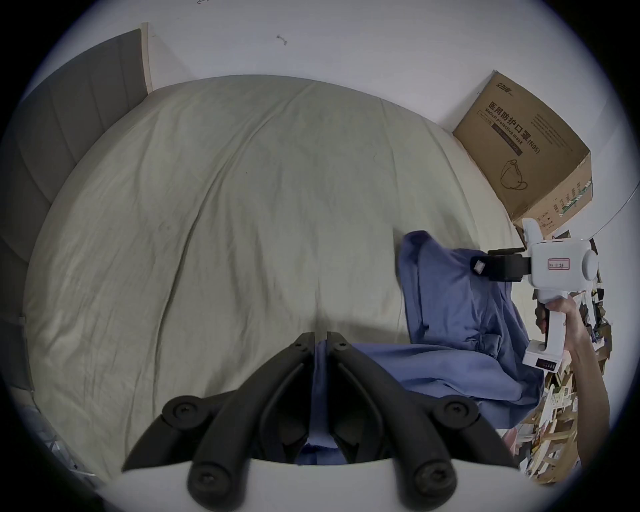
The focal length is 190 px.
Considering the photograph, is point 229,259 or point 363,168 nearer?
point 229,259

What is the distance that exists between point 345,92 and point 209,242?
71.0cm

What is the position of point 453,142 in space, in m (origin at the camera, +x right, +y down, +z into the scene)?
(0.592, -0.509, 0.610)

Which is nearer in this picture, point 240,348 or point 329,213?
point 240,348

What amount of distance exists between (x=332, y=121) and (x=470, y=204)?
0.392 metres

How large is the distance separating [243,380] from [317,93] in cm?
69.6

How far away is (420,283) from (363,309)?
0.281 ft

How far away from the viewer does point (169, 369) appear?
122 mm

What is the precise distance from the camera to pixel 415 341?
191mm

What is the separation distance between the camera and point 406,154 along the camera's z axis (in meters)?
0.377

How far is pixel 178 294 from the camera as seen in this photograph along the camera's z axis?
0.506 feet

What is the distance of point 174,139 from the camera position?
24.2cm

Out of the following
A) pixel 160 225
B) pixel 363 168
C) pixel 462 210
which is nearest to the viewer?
pixel 160 225

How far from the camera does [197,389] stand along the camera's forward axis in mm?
123

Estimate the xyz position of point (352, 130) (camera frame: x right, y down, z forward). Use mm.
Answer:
(72, -284, 362)

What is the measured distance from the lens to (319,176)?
0.264 m

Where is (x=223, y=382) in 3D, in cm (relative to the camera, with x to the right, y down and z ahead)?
(-8.7, 11.4, 13.3)

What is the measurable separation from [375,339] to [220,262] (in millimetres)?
181

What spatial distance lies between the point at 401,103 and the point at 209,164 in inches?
34.43

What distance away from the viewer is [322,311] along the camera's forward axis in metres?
0.184

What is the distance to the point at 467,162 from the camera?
547 millimetres

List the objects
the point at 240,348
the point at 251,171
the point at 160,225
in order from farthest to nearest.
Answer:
the point at 251,171
the point at 160,225
the point at 240,348

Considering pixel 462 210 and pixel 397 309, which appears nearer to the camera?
pixel 397 309
